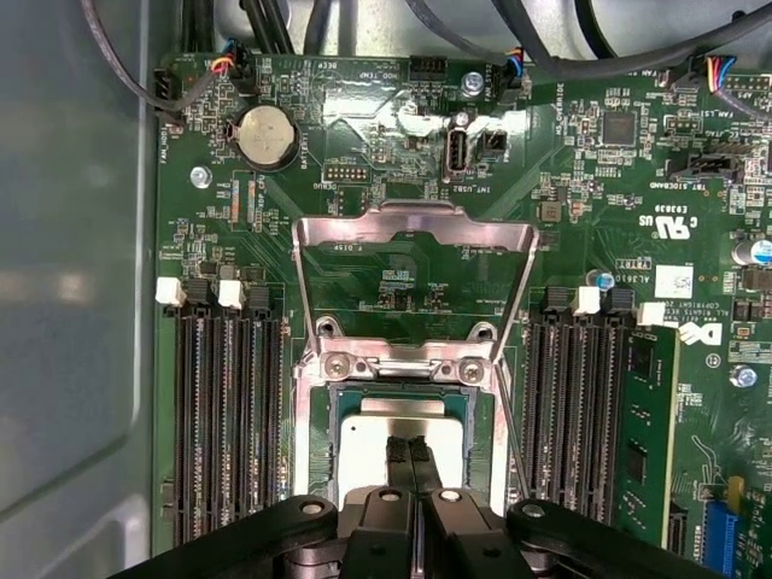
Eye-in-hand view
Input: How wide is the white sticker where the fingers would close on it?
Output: 1.3 centimetres
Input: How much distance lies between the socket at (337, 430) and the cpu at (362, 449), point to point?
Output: 1.2 centimetres
